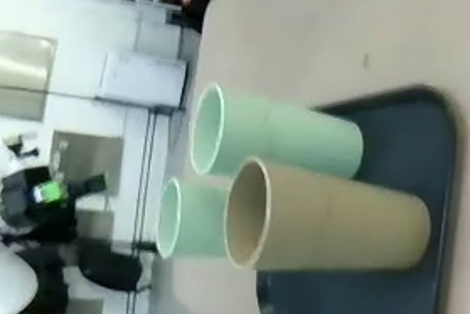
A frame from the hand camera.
How wide is the brown cup at <293, 220> from the gripper's point of view, in metres? A rough figure will do. Return JSON. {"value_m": 0.07}
From end to end, how long is the brown cup at <293, 220>, in metres? A rough figure will do. Return JSON. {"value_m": 0.17}
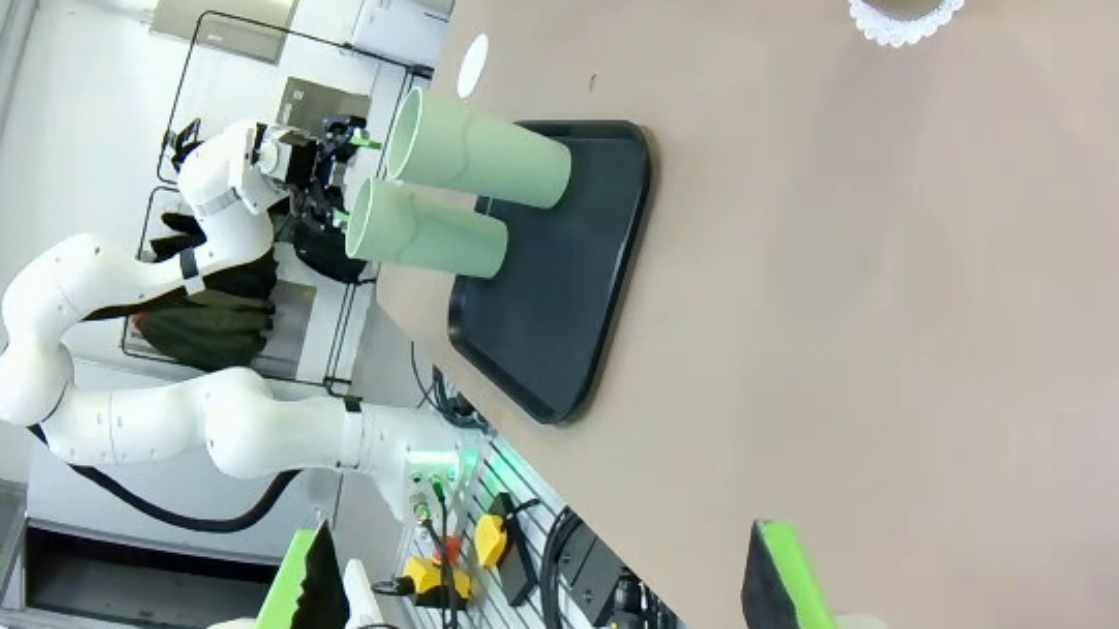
How wide is the mint cup at <445, 143> from the gripper's point of view, in metres? A rough figure will do. Return JSON. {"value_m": 0.07}
From end to end, how long is the mint cup at <445, 143>, in metres? A rough figure will do. Return JSON. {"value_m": 0.17}
